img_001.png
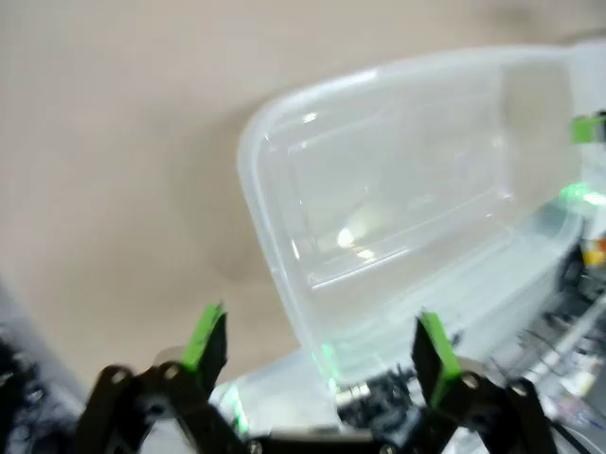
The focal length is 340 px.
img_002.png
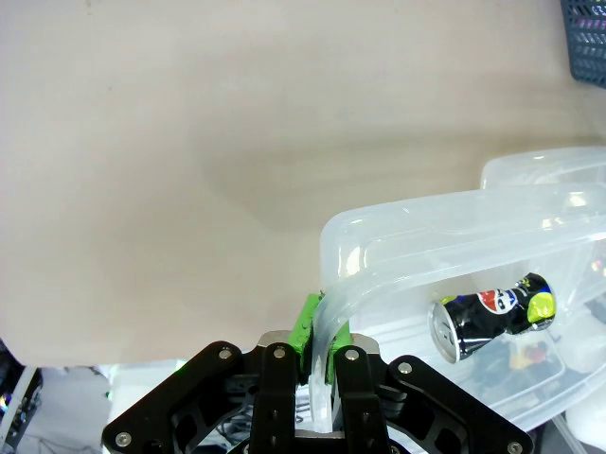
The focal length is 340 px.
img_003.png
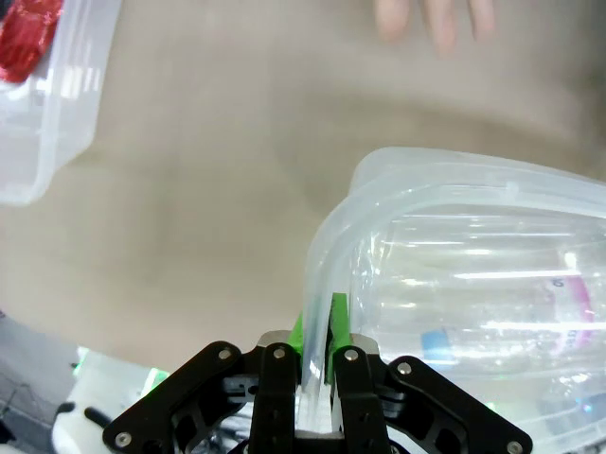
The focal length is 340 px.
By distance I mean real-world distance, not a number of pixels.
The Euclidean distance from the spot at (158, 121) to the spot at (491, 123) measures 0.298 m.
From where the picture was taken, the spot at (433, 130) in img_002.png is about 0.326 m away.
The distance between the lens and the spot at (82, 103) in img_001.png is 0.212 m.
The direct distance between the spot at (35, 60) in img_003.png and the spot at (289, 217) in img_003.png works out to 0.294 m.
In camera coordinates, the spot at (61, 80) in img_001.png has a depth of 0.200 m.
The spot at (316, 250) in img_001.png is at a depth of 0.312 m.
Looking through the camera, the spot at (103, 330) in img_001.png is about 0.276 m away.
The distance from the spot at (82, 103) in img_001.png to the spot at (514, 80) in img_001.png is 0.434 m.
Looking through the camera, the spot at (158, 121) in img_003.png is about 0.274 m away.
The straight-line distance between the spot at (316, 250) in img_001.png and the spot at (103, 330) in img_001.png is 0.217 m.
